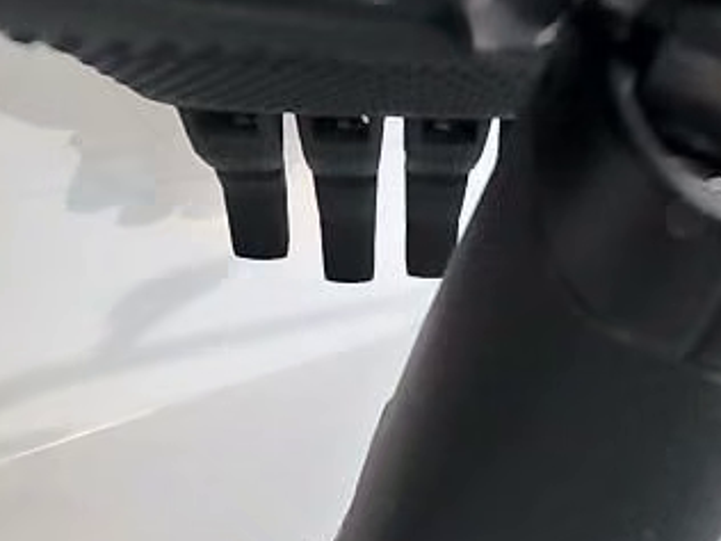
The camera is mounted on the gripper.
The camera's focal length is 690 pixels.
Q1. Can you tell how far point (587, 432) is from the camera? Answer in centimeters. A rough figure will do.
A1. It's roughly 6 centimeters from the lens.

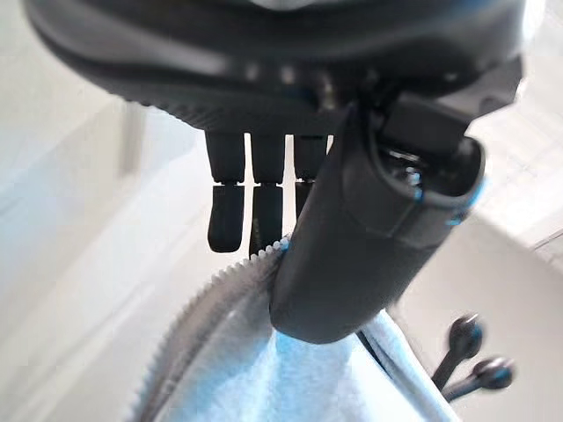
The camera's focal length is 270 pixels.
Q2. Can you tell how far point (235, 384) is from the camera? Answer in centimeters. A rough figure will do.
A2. It's roughly 10 centimeters from the lens.

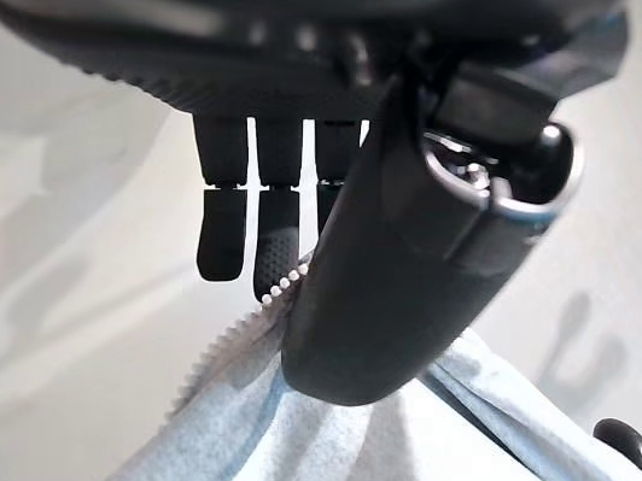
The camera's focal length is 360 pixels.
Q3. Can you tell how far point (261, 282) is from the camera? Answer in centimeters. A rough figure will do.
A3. It's roughly 14 centimeters from the lens.

